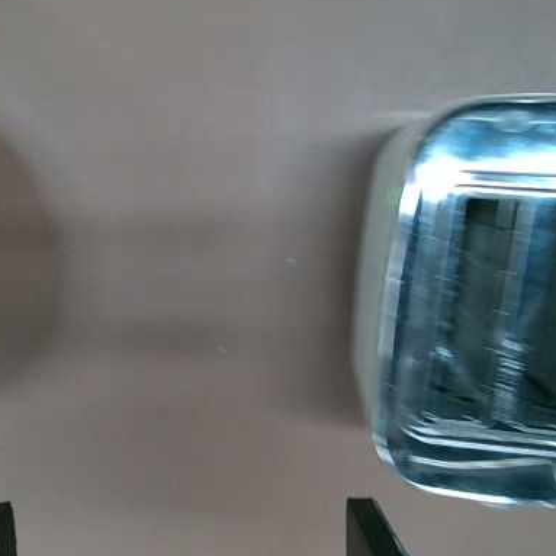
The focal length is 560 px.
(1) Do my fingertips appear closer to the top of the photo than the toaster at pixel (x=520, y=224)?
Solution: No.
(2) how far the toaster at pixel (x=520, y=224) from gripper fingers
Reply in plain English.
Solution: The toaster sits 26.5 centimetres from the gripper's fingertips.
